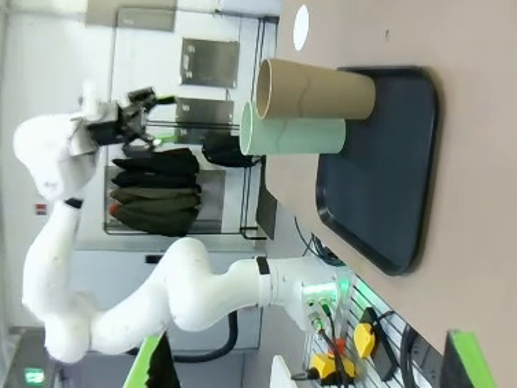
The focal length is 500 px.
[request] Can u tell how long the brown cup at x=291, y=88 is
[reply] About 16.9 centimetres.
[request] How wide do my fingers need to spread to hold the brown cup at x=291, y=88?
[reply] About 6.7 centimetres.
